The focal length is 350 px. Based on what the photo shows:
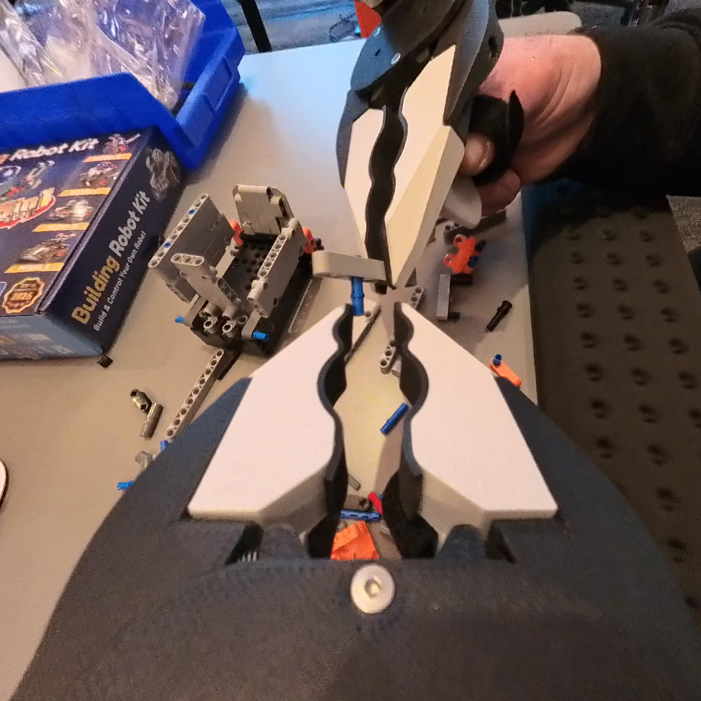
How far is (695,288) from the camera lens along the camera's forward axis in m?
0.204

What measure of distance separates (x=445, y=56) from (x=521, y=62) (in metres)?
0.048

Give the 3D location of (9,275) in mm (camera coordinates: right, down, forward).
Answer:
(-258, -57, 287)

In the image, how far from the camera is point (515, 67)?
161 millimetres

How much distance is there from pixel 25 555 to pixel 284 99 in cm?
50.6

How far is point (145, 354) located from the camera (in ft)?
0.994

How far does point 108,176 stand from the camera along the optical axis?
1.082ft

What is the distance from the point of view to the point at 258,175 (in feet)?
1.259

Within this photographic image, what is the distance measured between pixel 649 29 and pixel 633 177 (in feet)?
0.266

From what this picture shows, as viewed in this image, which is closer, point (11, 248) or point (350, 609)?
point (350, 609)

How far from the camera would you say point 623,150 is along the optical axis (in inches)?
8.31

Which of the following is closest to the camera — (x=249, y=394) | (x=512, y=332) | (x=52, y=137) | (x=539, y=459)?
(x=539, y=459)

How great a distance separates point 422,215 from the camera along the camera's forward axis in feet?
0.458

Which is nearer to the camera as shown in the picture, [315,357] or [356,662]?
[356,662]

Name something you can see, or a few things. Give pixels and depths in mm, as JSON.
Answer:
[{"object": "dark printed cardboard kit box", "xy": [70, 243], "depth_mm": 293}, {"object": "light grey holed plastic beam", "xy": [342, 265], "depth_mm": 131}, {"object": "short blue plastic pin", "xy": [357, 295], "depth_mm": 139}, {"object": "grey table", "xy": [47, 424], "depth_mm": 292}]

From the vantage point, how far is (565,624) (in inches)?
1.74

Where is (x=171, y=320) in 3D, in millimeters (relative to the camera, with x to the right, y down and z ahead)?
(-152, -26, 313)
